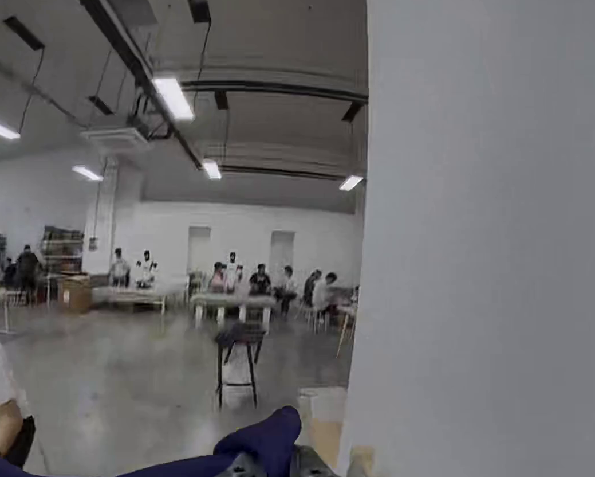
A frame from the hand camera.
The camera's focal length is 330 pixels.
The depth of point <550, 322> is 1.1 ft.
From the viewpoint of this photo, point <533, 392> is 1.1 ft away.
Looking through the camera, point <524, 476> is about 0.9 ft away.
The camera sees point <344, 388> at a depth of 11.1 ft.
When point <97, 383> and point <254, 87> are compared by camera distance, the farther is point <254, 87>.
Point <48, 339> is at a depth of 13.0 ft.
